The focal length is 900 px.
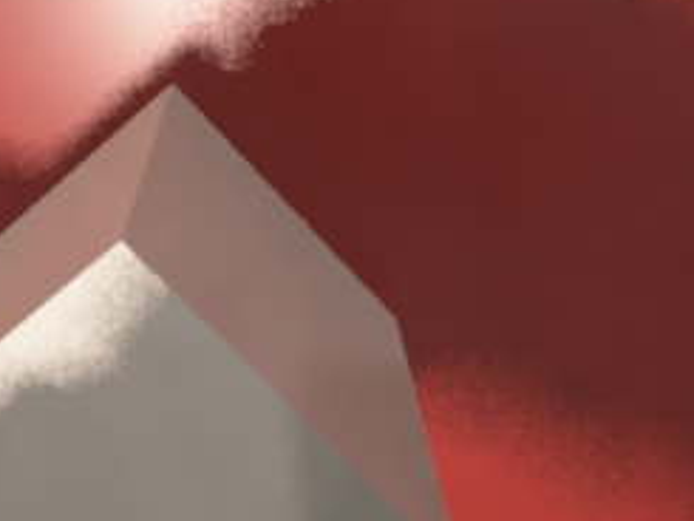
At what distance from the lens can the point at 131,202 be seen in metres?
0.099

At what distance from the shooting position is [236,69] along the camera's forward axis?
0.464ft

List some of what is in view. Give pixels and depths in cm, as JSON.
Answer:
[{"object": "cube", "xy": [145, 437], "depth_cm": 10.1}]

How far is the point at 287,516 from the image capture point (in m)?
0.108

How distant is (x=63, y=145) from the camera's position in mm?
144
